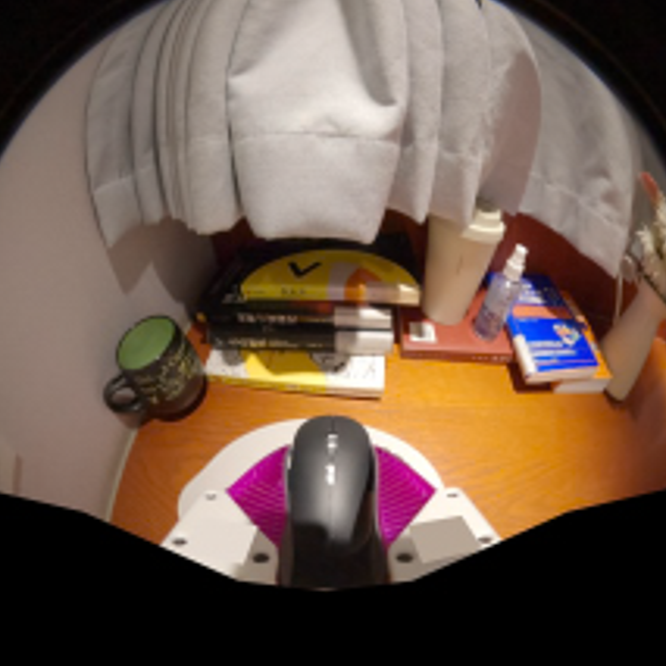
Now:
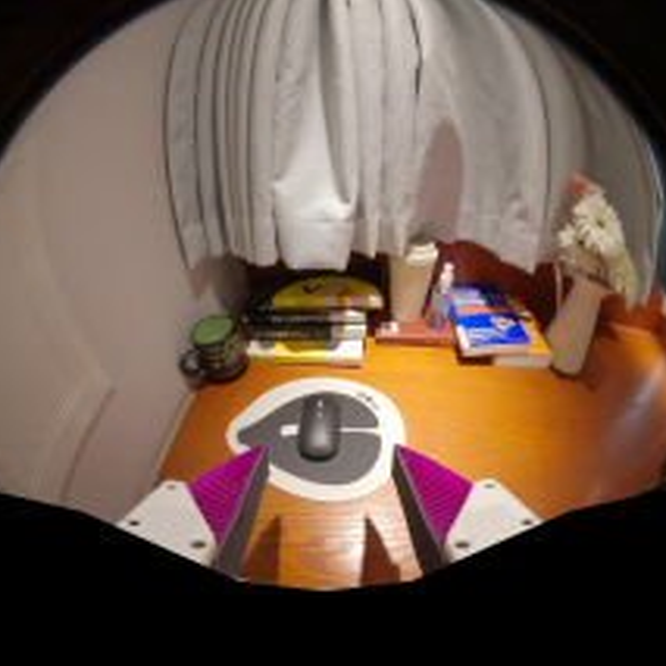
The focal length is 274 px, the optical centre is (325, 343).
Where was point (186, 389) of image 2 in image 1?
[122, 426]
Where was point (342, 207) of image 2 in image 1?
[376, 112]
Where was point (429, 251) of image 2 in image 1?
[495, 223]
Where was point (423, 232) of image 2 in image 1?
[483, 194]
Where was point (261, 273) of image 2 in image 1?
[232, 244]
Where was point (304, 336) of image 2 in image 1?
[292, 345]
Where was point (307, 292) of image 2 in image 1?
[297, 275]
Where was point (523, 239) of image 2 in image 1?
[611, 230]
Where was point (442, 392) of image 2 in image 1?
[498, 440]
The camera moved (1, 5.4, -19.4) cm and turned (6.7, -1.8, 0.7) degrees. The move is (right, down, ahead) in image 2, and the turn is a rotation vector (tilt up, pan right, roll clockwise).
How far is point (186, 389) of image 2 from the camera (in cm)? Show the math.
Match in image 1: (122, 426)
Lens distortion: too large to triangulate
Depth by eye: about 44.0 cm
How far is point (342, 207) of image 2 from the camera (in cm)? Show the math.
Match in image 1: (376, 112)
Lens distortion: too large to triangulate
Depth by eye: about 31.9 cm
